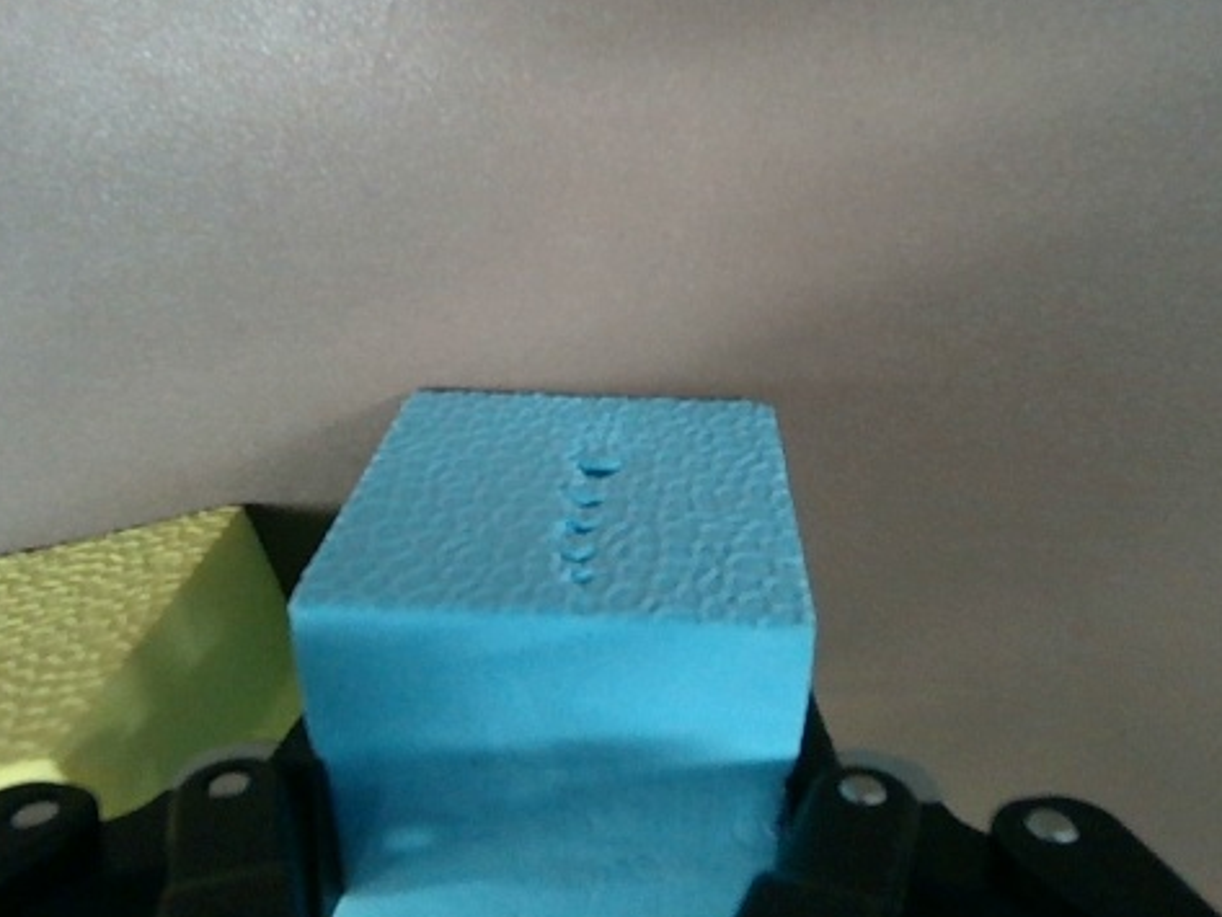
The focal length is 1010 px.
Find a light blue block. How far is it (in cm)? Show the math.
Pixel: (551, 613)
Edge pixels: (300, 674), (809, 674)
Apparent size = 809 − 300 = 509 px
Physical size ≈ 5.9 cm
Depth = focal length × physical size / apparent size = 1010 × 5.9 / 509 = 11.7 cm
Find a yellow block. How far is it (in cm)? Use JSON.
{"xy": [102, 659], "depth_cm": 13.5}
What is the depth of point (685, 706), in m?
0.117
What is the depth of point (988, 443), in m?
0.166
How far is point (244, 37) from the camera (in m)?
0.146
